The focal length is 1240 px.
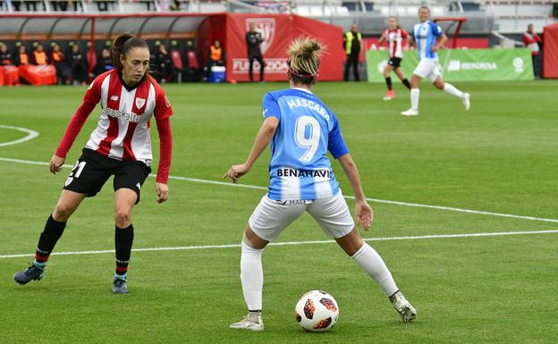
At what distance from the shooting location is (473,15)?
60375 millimetres

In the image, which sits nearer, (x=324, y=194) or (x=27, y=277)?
(x=324, y=194)

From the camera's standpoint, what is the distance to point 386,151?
806 inches

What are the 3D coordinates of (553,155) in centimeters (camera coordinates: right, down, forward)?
(435, -27, 1973)

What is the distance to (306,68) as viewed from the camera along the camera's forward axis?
7605 millimetres

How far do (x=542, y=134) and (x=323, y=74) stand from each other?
29.2 meters

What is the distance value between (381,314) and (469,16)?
53.5m

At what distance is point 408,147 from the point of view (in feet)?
68.8

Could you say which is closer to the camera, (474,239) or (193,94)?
(474,239)

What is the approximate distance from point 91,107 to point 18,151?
12066 millimetres

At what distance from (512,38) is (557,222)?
5140 centimetres

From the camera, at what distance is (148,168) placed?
936cm

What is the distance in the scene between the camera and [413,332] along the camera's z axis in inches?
301

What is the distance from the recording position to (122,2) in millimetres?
59094

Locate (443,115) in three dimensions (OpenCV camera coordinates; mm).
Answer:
(3792, -1302, 28703)

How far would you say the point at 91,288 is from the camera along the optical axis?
364 inches

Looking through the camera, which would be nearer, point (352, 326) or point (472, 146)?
point (352, 326)

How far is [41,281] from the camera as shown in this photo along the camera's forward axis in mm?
9547

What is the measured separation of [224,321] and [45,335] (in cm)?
116

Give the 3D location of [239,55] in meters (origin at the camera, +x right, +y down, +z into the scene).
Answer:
(-1.62, -4.75, 50.72)

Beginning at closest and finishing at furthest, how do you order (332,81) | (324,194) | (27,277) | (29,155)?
(324,194)
(27,277)
(29,155)
(332,81)

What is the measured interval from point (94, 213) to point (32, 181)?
3342mm

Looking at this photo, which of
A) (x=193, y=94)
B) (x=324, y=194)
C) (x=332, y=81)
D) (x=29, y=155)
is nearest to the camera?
(x=324, y=194)
